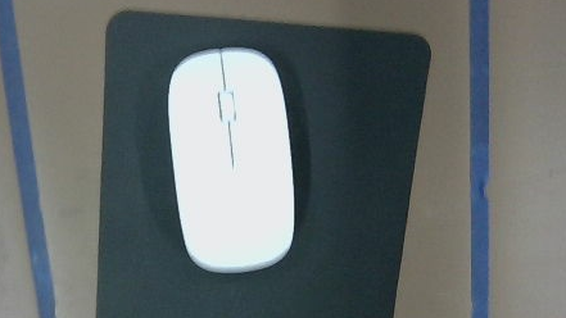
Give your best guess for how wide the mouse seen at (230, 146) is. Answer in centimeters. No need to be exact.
6 cm

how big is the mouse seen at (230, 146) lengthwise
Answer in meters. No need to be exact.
0.12 m

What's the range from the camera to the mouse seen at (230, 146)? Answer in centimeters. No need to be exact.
32 cm

